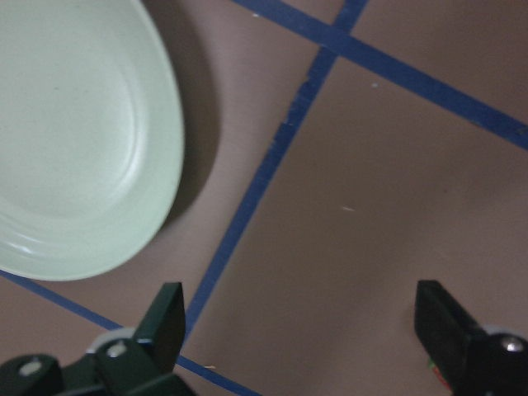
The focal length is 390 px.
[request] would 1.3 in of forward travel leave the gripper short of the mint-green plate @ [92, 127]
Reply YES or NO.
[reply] YES.
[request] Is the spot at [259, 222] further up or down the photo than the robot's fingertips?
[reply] Up.
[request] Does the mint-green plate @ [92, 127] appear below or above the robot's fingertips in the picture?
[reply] Above.
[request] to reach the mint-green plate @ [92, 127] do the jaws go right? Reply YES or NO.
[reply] NO.
